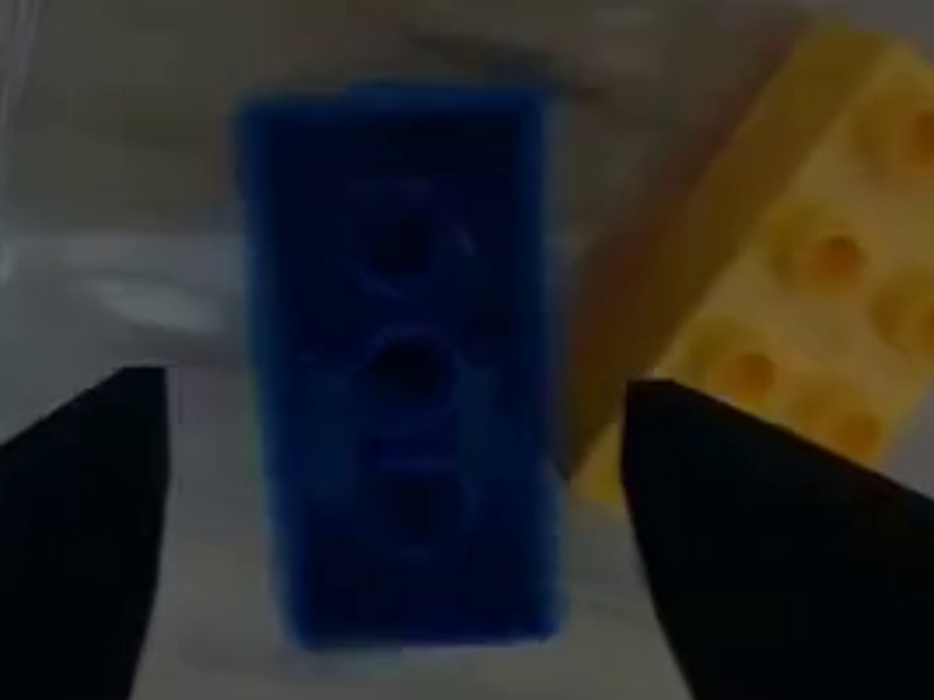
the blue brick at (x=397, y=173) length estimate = 7 centimetres
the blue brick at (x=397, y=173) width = 3 centimetres
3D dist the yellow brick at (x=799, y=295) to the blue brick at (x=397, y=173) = 5 centimetres
